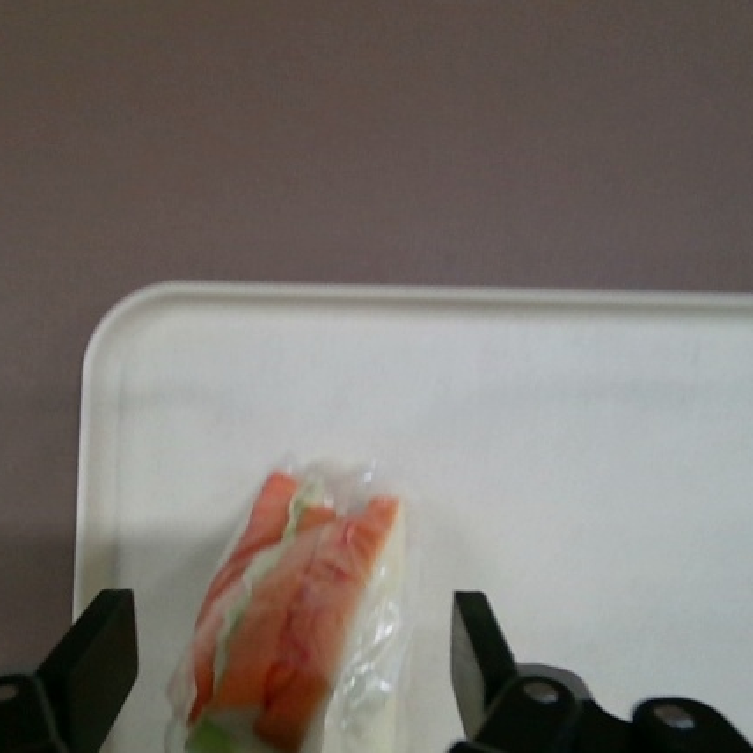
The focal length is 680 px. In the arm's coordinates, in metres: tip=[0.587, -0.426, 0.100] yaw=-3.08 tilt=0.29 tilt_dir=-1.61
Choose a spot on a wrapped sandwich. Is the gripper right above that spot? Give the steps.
Wrapped sandwich: pixel (294, 646)
Where the gripper would land: (299, 607)
Error right in the image ≈ -0.001 m
Error up in the image ≈ -0.007 m
Image right, in the arm's axes = (cos(yaw), sin(yaw)) = (cos(-3.08), sin(-3.08)) = (-0.998, -0.062)
Image up, in the arm's axes = (-sin(yaw), cos(yaw)) = (0.062, -0.998)
Move = error right × image right + error up × image up = -0.001 × (-0.998, -0.062) + (-0.007) × (0.062, -0.998) = (0.001, 0.007) m
Target = tip + move = (0.587, -0.426) + (0.001, 0.007) = (0.588, -0.419) m
Distance to move = √(0.001² + 0.007²) = 0.007 m
Lined up (within 0.02 m)? 0.007 < 0.02, so yes
